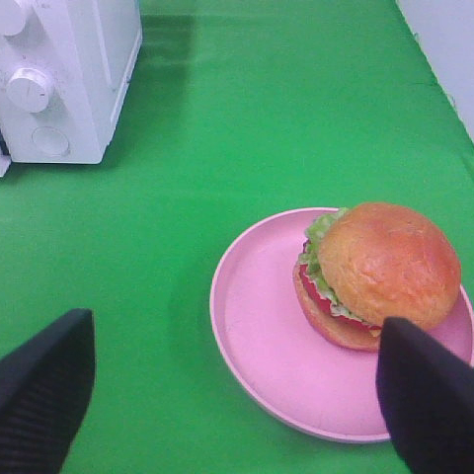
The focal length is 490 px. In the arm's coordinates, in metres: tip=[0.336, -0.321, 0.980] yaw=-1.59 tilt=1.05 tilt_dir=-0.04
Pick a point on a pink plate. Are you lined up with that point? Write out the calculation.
Pink plate: at (262, 341)
Where the gripper would land if lowered straight down: below the picture
Error right in the picture ~ 0.029 m
Error up in the picture ~ 0.115 m
Picture right, in the arm's axes = (cos(yaw), sin(yaw)) = (cos(-1.59), sin(-1.59)) = (-0.019, -1.000)
Picture up, in the arm's axes = (-sin(yaw), cos(yaw)) = (1.000, -0.019)
Move = error right * picture right + error up * picture up = 0.029 * (-0.019, -1.000) + 0.115 * (1.000, -0.019) = (0.114, -0.031) m
Target = tip + move = (0.336, -0.321) + (0.114, -0.031) = (0.450, -0.352) m
Length of the move = sqrt(0.114**2 + (-0.031)**2) = 0.118 m
Lined up (within 0.02 m)? 0.118 >= 0.02, so no
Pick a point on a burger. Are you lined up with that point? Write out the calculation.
Burger: at (380, 274)
Where the gripper would land if lowered straight down: below the picture
Error right in the picture ~ 0.102 m
Error up in the picture ~ 0.125 m
Picture right, in the arm's axes = (cos(yaw), sin(yaw)) = (cos(-1.59), sin(-1.59)) = (-0.019, -1.000)
Picture up, in the arm's axes = (-sin(yaw), cos(yaw)) = (1.000, -0.019)
Move = error right * picture right + error up * picture up = 0.102 * (-0.019, -1.000) + 0.125 * (1.000, -0.019) = (0.123, -0.104) m
Target = tip + move = (0.336, -0.321) + (0.123, -0.104) = (0.459, -0.425) m
Length of the move = sqrt(0.123**2 + (-0.104)**2) = 0.161 m
Lined up (within 0.02 m)? 0.161 >= 0.02, so no
